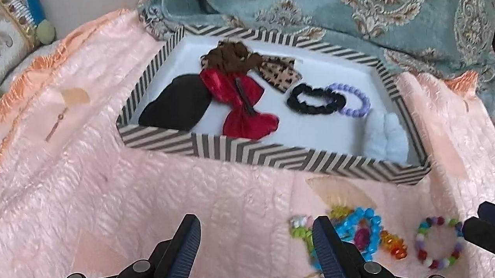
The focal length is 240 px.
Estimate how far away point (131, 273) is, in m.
0.070
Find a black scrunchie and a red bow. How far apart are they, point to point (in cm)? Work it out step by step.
Black scrunchie: at (337, 101), depth ≈ 27.6 cm
Red bow: at (235, 89), depth ≈ 25.5 cm
Difference across the image ≈ 12.2 cm
Depth difference = 27.6 - 25.5 = 2.1 cm
Total distance = sqrt(difference across the image^2 + depth difference^2) = sqrt(12.2^2 + 2.1^2) = 12.4 cm
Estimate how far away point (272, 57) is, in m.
0.305
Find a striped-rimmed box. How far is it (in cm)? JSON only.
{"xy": [136, 136], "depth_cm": 20.5}
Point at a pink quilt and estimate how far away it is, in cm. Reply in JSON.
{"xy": [97, 208], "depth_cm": 17.7}
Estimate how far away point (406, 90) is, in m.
0.336
